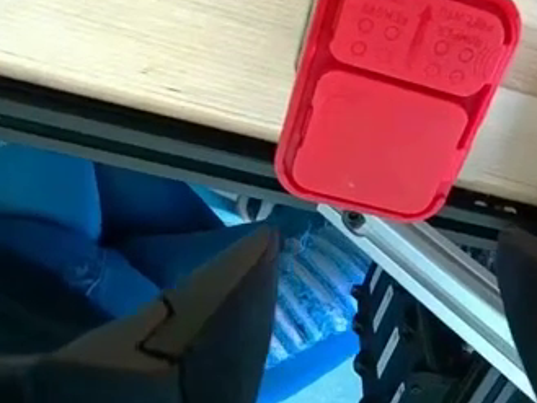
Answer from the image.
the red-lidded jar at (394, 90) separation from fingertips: 4.0 centimetres
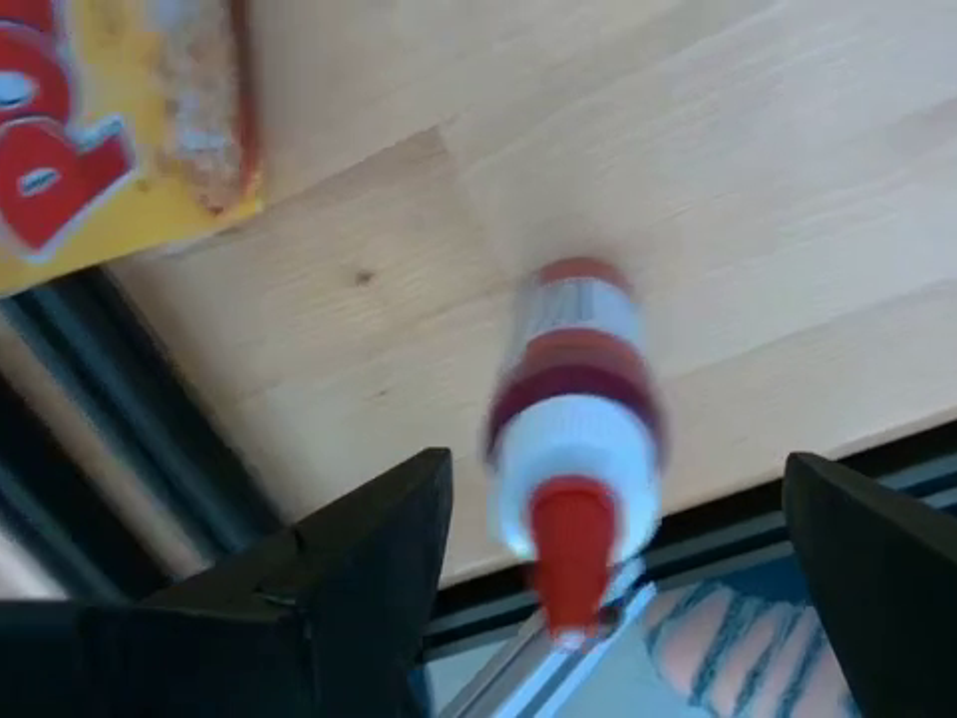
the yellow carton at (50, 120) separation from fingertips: 11.1 centimetres
